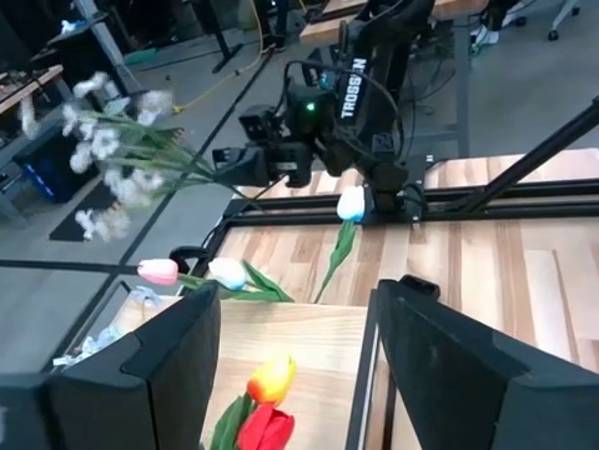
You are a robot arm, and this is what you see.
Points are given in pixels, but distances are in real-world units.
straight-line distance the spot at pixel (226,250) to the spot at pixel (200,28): 5.00 m
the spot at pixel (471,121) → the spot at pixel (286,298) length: 2.28 m
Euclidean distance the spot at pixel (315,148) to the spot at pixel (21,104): 3.44 m
